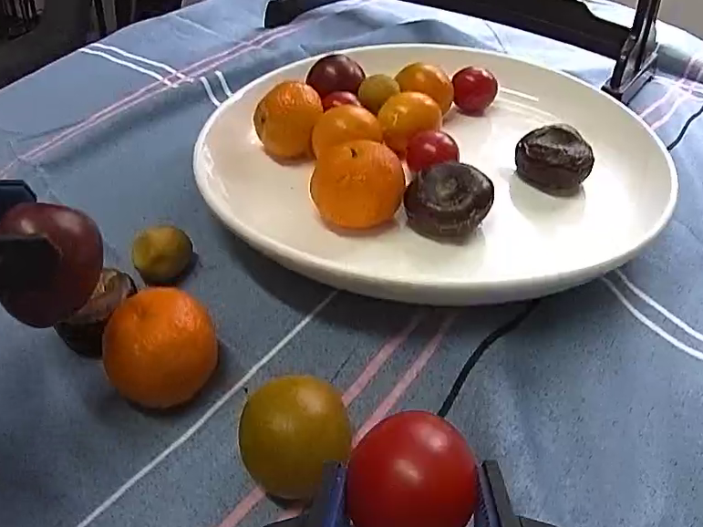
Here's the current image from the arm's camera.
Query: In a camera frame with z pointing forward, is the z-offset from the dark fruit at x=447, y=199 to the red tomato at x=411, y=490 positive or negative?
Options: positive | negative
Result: negative
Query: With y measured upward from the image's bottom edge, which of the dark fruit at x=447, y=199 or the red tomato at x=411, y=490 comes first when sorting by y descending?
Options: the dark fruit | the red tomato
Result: the dark fruit
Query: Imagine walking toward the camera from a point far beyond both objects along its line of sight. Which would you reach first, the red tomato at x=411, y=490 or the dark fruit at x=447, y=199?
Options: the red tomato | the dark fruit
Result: the dark fruit
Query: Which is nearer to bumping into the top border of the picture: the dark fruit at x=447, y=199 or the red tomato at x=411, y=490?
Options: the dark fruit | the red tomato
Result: the dark fruit
